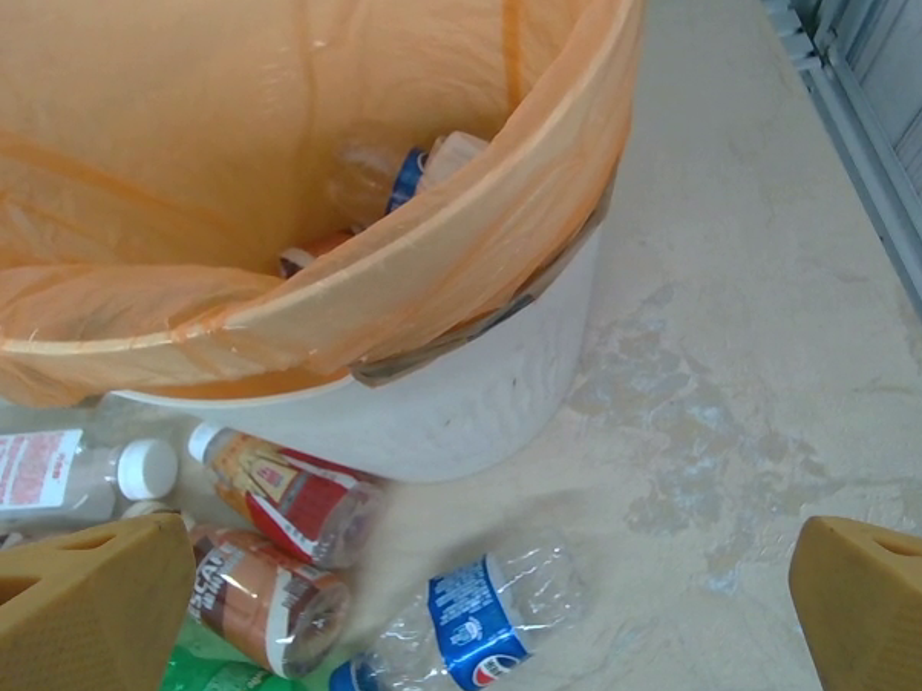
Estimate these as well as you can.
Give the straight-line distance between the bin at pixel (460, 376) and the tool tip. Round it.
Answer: 12cm
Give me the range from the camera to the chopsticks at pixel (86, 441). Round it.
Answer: no chopsticks in this image
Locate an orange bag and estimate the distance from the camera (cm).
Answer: (230, 117), 35cm
